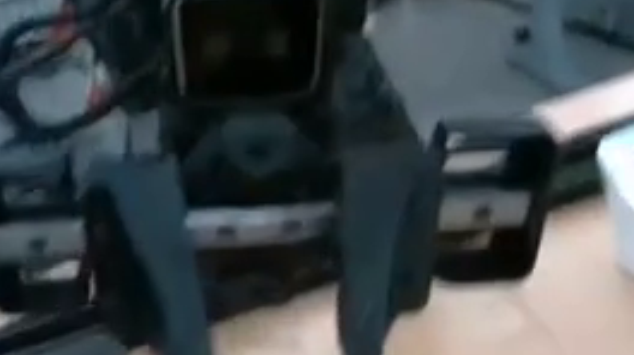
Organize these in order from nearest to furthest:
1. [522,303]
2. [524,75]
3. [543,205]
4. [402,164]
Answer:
[402,164]
[543,205]
[522,303]
[524,75]

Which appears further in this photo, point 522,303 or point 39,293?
point 522,303

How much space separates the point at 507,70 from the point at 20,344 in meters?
2.700

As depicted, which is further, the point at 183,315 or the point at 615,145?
the point at 615,145

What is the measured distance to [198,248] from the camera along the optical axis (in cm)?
23.8

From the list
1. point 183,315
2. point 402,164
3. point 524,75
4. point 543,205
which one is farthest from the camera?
point 524,75

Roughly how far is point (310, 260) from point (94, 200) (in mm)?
74

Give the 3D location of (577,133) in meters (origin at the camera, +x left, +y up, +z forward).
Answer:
(-0.217, 0.034, 0.714)

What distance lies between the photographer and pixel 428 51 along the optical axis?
3.510 meters

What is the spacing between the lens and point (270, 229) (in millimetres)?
240

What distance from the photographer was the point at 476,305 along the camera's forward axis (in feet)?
1.769

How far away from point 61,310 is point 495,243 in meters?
0.149

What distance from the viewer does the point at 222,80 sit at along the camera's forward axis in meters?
0.243

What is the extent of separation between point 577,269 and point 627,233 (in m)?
0.047

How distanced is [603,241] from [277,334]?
0.769 ft

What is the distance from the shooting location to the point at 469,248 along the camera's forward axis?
27.2cm

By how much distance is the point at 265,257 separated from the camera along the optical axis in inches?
9.79

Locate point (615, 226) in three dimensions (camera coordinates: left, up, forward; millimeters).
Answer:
(-185, -33, 525)

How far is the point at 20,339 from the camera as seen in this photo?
23.49 inches

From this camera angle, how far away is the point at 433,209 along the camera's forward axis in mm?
238

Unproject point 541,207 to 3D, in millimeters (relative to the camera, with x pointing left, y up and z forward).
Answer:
(-68, -10, 255)

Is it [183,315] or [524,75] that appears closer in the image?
[183,315]
